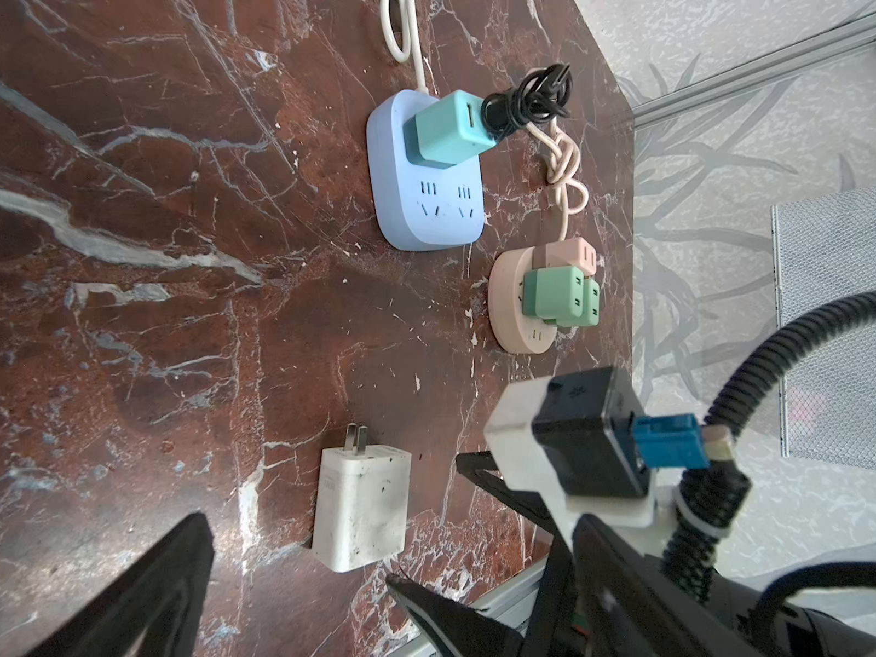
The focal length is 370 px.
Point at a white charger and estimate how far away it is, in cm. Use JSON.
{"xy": [364, 473], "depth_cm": 21.2}
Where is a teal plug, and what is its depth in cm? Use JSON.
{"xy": [452, 135], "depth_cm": 21.4}
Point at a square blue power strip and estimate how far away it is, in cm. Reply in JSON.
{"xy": [426, 199], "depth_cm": 25.5}
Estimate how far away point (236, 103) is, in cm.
19.7
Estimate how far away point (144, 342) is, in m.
0.167
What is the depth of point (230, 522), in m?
0.191
